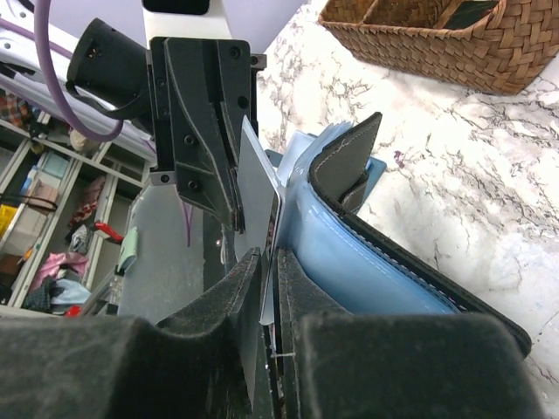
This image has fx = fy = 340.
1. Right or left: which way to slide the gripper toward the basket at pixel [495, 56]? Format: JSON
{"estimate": "right"}
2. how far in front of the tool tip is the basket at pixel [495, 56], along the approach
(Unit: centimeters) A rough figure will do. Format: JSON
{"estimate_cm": 17}
